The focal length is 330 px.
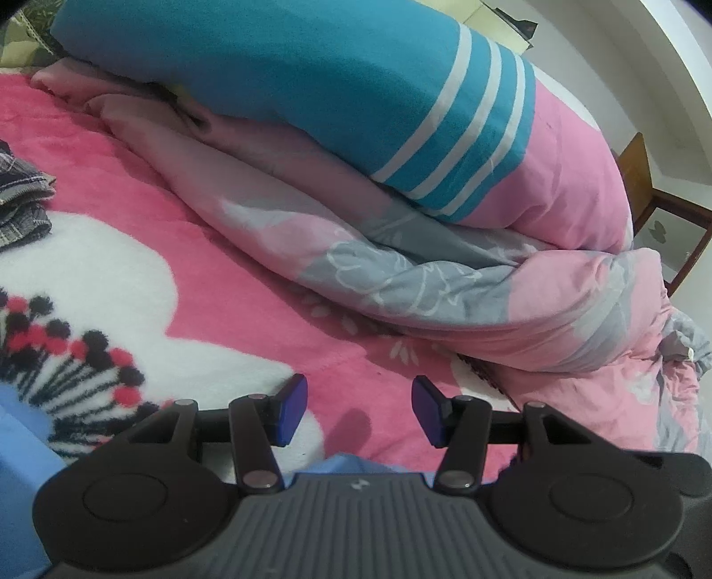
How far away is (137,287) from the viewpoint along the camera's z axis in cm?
13.1

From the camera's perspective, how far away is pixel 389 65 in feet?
0.498

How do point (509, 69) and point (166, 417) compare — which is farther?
point (509, 69)

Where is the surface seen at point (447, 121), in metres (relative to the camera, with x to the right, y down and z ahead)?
(0.052, -0.107, 0.169)

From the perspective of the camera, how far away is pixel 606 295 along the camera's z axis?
0.272 metres

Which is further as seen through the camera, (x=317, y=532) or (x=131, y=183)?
(x=131, y=183)

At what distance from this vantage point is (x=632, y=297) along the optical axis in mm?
317

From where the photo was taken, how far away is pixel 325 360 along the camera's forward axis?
18.4cm

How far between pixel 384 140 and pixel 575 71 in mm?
2694

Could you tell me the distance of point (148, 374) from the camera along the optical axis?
0.109 meters

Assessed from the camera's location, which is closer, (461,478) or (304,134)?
(461,478)

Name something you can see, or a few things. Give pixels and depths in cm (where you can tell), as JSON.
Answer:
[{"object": "rolled pink-and-grey floral quilt", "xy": [445, 285], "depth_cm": 20.5}, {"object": "pink blanket", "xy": [249, 312], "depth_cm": 17.3}, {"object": "wooden chair", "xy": [650, 196]}, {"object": "blue garment", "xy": [352, 463]}]

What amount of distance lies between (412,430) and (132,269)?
18.2 centimetres

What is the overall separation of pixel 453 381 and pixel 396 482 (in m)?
0.242

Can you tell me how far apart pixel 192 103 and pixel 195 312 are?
162mm

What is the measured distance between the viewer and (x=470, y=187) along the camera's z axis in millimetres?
204

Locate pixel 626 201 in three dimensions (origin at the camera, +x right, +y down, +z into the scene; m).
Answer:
(0.386, -0.148, 0.345)

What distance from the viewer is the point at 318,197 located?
0.208 metres
